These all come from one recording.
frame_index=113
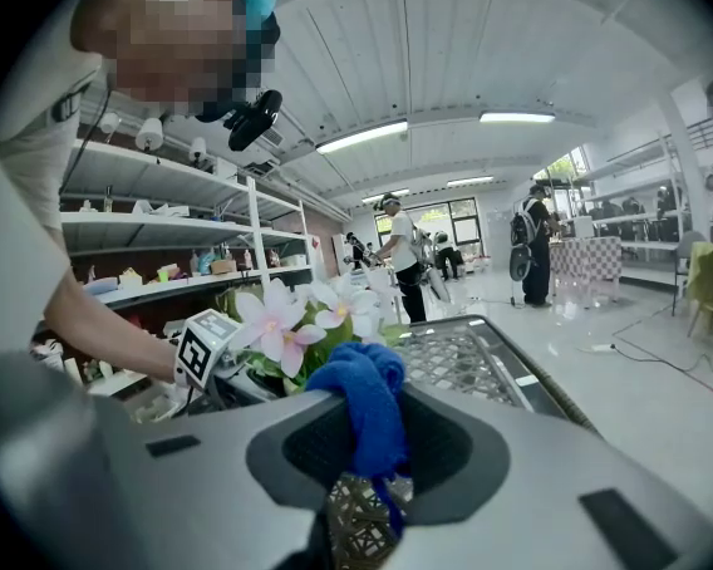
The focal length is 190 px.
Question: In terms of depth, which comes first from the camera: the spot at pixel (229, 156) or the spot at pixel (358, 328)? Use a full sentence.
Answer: Between the spot at pixel (229, 156) and the spot at pixel (358, 328), the one closer to the camera is the spot at pixel (358, 328).

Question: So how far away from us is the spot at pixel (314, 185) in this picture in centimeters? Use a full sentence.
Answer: The camera sees the spot at pixel (314, 185) at a depth of 407 cm.

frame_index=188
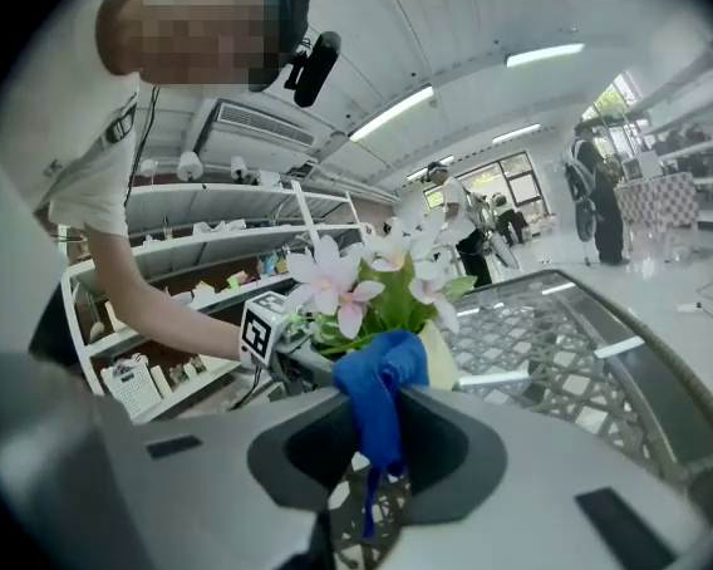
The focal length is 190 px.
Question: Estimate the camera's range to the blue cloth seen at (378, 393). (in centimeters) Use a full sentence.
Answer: The distance from the camera to the blue cloth seen at (378, 393) is 8 cm.

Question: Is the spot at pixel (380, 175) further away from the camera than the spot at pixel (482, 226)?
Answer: Yes

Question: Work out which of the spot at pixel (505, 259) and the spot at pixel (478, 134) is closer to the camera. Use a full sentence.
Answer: Of the spot at pixel (478, 134) and the spot at pixel (505, 259), the one nearer the lens is the spot at pixel (505, 259).

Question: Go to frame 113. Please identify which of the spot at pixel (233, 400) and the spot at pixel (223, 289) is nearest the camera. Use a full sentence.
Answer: Measured from the camera, the closer of the spot at pixel (233, 400) and the spot at pixel (223, 289) is the spot at pixel (233, 400).

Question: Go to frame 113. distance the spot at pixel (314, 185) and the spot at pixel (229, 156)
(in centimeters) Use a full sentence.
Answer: A straight line from the spot at pixel (314, 185) to the spot at pixel (229, 156) would be 234 cm long.

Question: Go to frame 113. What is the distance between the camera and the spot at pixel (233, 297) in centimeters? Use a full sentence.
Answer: From where the picture was taken, the spot at pixel (233, 297) is about 149 cm away.

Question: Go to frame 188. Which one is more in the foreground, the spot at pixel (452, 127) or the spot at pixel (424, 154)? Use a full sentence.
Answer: Between the spot at pixel (452, 127) and the spot at pixel (424, 154), the lens is nearest to the spot at pixel (452, 127).

